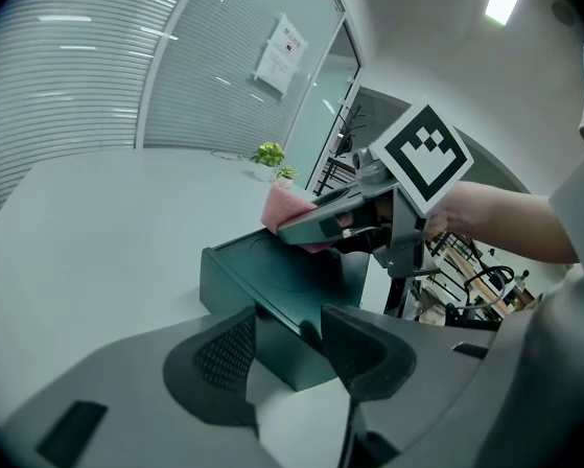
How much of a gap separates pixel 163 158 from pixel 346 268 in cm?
66.3

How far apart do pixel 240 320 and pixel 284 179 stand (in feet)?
1.934

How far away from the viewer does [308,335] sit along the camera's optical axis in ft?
0.301

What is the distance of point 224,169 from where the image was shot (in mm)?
546

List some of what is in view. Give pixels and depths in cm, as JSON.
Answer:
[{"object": "box", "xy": [266, 278], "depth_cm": 12.7}]

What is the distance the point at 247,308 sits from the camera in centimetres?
9.1

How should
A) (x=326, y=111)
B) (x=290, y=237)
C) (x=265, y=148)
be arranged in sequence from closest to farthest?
(x=290, y=237)
(x=265, y=148)
(x=326, y=111)

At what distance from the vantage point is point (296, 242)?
16.7cm

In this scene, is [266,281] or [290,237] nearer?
[266,281]

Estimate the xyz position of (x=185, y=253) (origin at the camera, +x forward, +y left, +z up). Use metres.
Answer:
(0.184, 0.141, -0.026)

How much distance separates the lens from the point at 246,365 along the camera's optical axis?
3.10 inches

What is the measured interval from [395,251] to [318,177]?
2.241 metres

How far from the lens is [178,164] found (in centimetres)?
43.2

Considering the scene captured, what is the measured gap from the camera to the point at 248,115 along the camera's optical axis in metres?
0.799

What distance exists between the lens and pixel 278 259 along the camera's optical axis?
0.151 m

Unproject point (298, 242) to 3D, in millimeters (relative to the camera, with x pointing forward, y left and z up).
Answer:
(166, -7, -9)

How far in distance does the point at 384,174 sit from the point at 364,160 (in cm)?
3.8

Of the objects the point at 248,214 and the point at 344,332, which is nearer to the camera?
the point at 344,332
